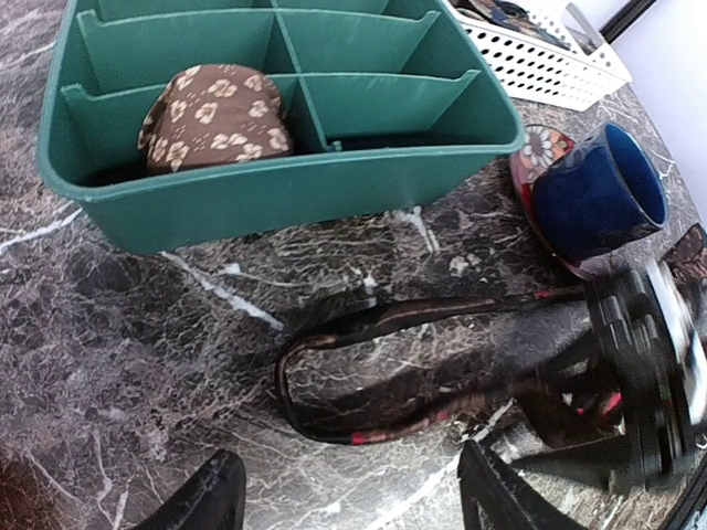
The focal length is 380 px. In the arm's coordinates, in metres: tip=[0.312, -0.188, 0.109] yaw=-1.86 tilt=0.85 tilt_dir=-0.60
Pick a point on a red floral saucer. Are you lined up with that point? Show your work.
Red floral saucer: at (546, 146)
Going straight down, the gripper lands at: (288, 439)
Error right in the image: about 0.227 m
Error up in the image: about 0.237 m
Image right, in the arm's axes = (cos(yaw), sin(yaw)) = (cos(-1.86), sin(-1.86)) = (-0.285, -0.958)
Image up, in the arm's axes = (-sin(yaw), cos(yaw)) = (0.958, -0.285)
Move = error right * image right + error up * image up = 0.227 * (-0.285, -0.958) + 0.237 * (0.958, -0.285) = (0.162, -0.285) m
New position = tip + move = (0.312, -0.188) + (0.162, -0.285) = (0.474, -0.473) m
Distance to move = sqrt(0.162^2 + (-0.285)^2) = 0.328 m
Lined up (within 0.02 m)? 0.328 >= 0.02, so no
